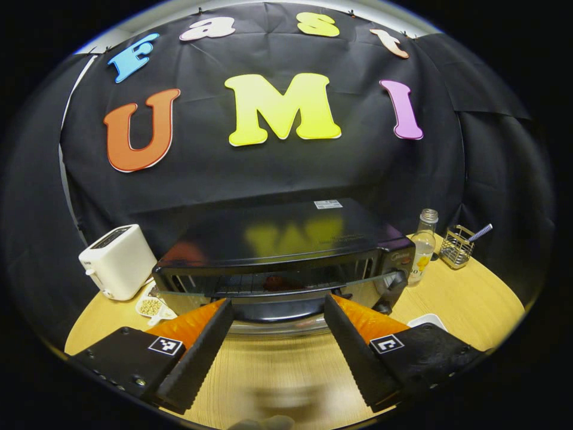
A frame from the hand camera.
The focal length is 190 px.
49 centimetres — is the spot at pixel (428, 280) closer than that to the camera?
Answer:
yes
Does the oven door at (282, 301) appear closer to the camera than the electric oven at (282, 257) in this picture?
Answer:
yes
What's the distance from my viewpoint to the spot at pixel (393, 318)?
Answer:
24.5 centimetres
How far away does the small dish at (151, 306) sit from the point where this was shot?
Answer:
27.8 centimetres
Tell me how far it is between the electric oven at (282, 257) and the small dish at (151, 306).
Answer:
33.9 centimetres
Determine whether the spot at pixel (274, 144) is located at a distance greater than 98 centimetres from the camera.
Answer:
no
